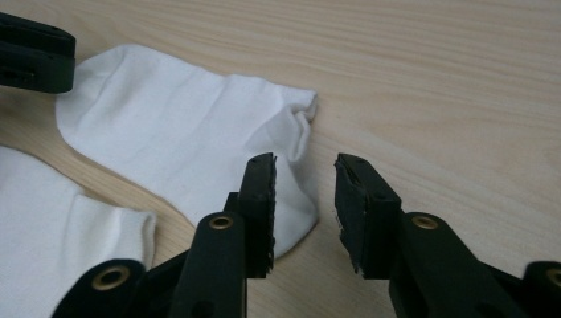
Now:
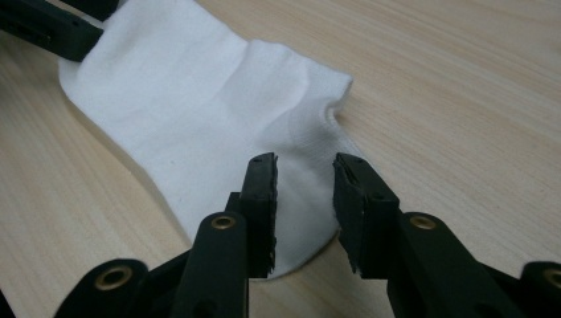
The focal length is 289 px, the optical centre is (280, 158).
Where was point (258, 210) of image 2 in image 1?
on the gripper
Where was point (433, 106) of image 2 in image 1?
hidden
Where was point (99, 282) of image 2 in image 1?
on the gripper
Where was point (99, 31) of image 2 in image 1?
moved
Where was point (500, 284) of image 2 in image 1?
on the gripper
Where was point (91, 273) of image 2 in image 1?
on the gripper
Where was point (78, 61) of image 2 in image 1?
moved
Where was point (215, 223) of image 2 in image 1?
on the gripper
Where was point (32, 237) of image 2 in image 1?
out of view
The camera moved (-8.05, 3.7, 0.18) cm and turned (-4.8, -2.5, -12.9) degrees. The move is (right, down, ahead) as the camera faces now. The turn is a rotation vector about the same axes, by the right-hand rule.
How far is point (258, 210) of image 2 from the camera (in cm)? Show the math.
In image 1: it moves with the camera, so can't triangulate
Depth: about 7.0 cm
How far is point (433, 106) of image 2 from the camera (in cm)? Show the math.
In image 1: hidden, so can't triangulate
Depth: about 13.2 cm
